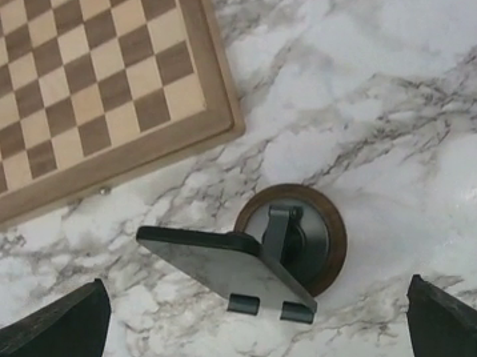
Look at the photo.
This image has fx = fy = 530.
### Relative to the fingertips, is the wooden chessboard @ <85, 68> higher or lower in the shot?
higher

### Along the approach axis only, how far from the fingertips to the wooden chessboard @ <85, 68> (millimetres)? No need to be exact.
326

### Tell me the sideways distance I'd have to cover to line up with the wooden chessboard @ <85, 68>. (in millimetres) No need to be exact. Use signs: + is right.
-163

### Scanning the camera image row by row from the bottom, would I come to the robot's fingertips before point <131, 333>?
no

